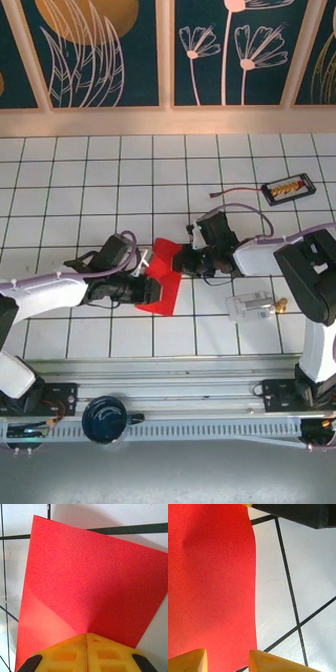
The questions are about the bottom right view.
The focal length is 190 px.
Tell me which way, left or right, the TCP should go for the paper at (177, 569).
left
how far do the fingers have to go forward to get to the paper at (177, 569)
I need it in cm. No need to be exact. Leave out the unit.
4
